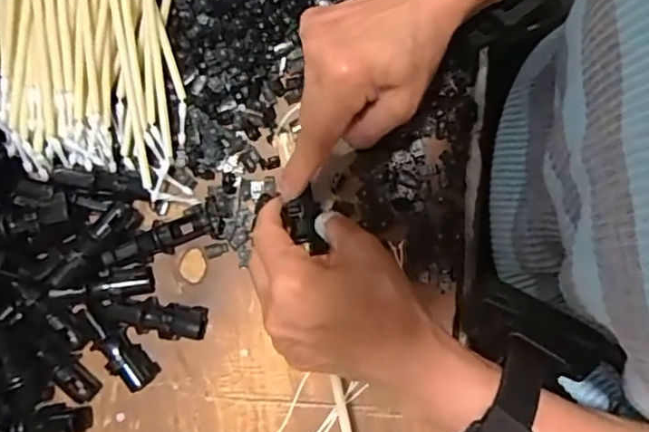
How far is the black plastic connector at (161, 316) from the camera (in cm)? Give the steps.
Edges: (100, 307), (207, 328)
Actual size ≈ 7.5 cm
Size in the image = √((207 - 100)² + (328 - 307)²) = 109 px
Focal length ≈ 590 px
Distance from the camera = focal length · actual size / size in the image = 590 · 7.5 / 109 = 40.6 cm
